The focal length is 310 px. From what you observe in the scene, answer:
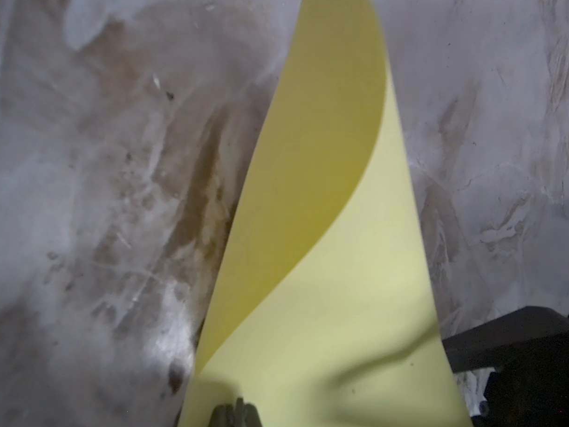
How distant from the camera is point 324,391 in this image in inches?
4.18

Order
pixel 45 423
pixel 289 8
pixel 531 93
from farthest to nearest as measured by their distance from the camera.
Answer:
pixel 531 93 > pixel 289 8 > pixel 45 423

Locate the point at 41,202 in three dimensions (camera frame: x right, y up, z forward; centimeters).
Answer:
(-5.3, 0.2, 6.2)

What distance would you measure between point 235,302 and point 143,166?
0.042 meters

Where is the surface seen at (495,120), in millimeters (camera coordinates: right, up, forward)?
(123, 51, 216)

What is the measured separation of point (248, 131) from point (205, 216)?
29mm

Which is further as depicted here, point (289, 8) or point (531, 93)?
point (531, 93)

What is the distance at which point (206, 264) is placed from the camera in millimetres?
87

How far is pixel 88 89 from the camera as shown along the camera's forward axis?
6.9 centimetres

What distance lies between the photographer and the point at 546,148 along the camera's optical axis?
10.82 inches

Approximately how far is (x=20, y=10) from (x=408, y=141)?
0.476ft

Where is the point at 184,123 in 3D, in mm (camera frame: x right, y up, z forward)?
(-28, 23, 85)

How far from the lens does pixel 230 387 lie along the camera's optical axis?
0.087 meters

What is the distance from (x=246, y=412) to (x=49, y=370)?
5.1 centimetres

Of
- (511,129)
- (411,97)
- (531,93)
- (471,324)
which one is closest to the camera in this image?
(411,97)

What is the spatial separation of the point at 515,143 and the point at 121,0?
0.810ft

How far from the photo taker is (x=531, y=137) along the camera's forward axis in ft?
0.837

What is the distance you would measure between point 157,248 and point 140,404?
0.126 ft

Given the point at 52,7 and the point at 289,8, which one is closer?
the point at 52,7

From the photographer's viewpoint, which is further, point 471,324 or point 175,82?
point 471,324

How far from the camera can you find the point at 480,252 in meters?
0.204

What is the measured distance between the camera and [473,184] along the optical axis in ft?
0.651

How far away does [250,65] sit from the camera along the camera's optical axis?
0.100 meters
